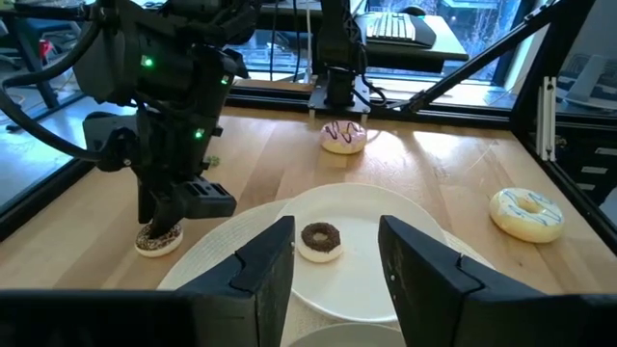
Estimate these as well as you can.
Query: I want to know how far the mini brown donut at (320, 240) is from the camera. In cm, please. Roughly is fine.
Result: Roughly 34 cm from the viewpoint.
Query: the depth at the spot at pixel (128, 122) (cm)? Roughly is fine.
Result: Approximately 28 cm.
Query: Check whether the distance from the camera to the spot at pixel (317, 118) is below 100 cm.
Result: Yes.
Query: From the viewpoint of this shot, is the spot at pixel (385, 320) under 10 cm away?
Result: No.
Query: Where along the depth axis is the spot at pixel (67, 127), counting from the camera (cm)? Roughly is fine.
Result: It's roughly 251 cm from the lens.
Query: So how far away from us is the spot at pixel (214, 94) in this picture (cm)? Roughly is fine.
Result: About 29 cm from the camera.
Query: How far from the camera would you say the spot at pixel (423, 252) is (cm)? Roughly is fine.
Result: The depth is 8 cm.
